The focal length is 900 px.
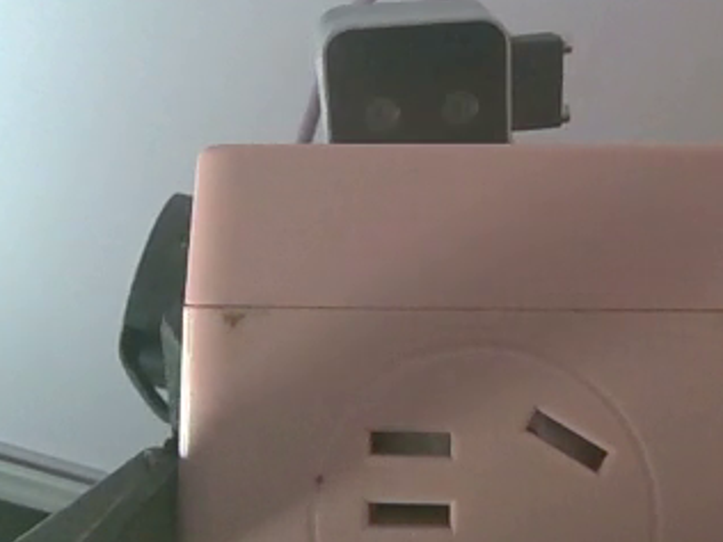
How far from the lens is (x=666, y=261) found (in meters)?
0.084

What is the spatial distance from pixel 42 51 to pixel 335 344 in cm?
66.3

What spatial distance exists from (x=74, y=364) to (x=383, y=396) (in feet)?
2.475

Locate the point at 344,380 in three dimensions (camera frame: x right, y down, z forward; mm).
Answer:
(-1, 10, 88)

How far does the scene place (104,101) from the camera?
0.700 meters

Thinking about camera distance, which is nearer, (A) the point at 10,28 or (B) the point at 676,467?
(B) the point at 676,467

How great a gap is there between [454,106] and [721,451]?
0.434 ft

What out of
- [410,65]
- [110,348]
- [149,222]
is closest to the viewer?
[410,65]

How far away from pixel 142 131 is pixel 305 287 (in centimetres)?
64.9

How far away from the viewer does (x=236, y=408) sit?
0.089 meters

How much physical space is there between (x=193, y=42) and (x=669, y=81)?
36.3 cm

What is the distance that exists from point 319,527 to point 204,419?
0.015 meters

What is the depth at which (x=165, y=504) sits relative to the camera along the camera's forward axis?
8.9 cm

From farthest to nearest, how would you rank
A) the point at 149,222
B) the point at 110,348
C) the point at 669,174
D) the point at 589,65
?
the point at 110,348, the point at 149,222, the point at 589,65, the point at 669,174

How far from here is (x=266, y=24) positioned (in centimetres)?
66.7

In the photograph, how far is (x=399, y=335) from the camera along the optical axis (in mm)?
87

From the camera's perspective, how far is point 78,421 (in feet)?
2.703

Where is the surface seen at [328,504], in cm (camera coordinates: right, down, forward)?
(-0.3, 2.1, 8.7)

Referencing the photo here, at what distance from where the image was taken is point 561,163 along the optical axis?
8.6 centimetres

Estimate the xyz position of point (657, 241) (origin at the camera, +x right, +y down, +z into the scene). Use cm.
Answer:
(2.9, -0.3, 8.4)

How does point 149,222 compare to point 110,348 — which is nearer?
point 149,222

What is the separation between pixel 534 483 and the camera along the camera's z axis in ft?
0.280

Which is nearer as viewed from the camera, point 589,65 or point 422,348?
point 422,348
